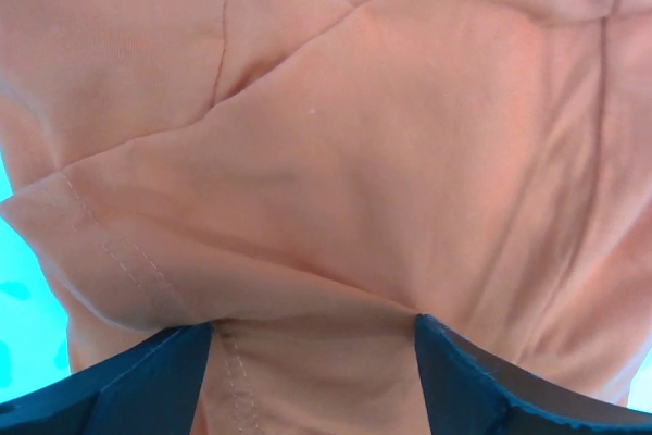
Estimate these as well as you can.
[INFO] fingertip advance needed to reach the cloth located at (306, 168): 3 centimetres
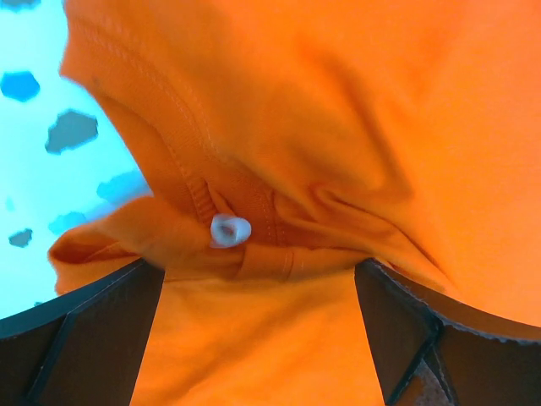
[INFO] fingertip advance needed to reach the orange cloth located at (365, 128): 3 centimetres
